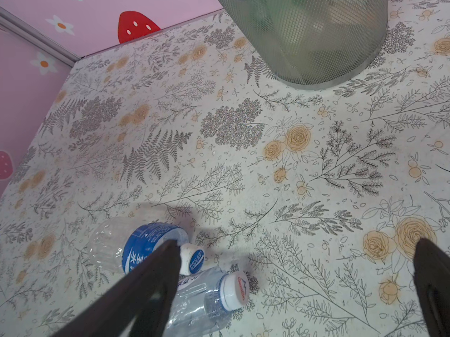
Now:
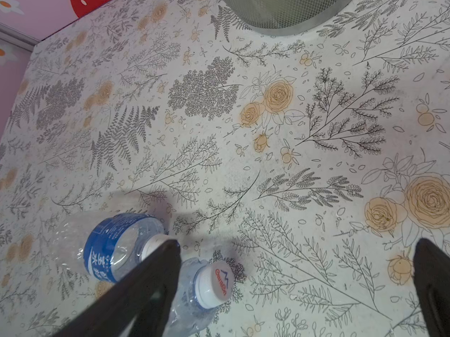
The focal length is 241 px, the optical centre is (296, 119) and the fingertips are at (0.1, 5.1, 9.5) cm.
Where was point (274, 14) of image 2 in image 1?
[302, 74]
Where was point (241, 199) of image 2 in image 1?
[259, 221]
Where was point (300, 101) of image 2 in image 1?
[315, 145]
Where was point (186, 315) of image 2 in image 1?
[204, 318]
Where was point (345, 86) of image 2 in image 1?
[353, 138]
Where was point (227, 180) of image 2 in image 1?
[248, 203]
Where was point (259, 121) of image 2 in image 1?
[280, 157]
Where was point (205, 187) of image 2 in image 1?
[228, 208]
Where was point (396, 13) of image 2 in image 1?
[396, 86]
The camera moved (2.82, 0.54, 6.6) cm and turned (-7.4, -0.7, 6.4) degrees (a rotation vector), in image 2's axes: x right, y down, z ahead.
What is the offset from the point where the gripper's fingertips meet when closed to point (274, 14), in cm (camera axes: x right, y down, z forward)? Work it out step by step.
Same point in image 1: (302, 74)
Lens distortion: small, but non-square pixels can throw off triangulation
Depth by eye ≈ 26.9 cm
Right of the camera ≈ -2.5 cm
Down from the camera ≈ -10.9 cm
From the fingertips = (right, down, depth) - fingertips = (-2.5, -10.9, 26.9) - (0.1, 5.1, 9.5) = (-2.6, -16.0, 17.4) cm
Between the fingers? no
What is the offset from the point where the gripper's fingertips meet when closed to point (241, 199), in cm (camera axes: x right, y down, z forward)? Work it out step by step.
Same point in image 1: (259, 221)
Lens distortion: small
With the camera's turn undone = (259, 221) rotated by (7.4, 0.7, -6.4) degrees = (273, 189)
Disparity in x = 273 - 241 = 32 px
Pixels from centre = 273 - 296 = -23 px
Depth = (focal length · move right - pixels from centre · move ahead) / disparity = (241 · 2.82 - (-23) · 6.6) / 32 = (679.62 - (-151.8)) / 32 = 831.42 / 32 = 26.0 cm
Right of the camera ≈ -6.0 cm
Down from the camera ≈ 8.1 cm
From the fingertips = (right, down, depth) - fingertips = (-6.0, 8.1, 26.0) - (0.1, 5.1, 9.5) = (-6.1, 3.0, 16.5) cm
Between the fingers? no
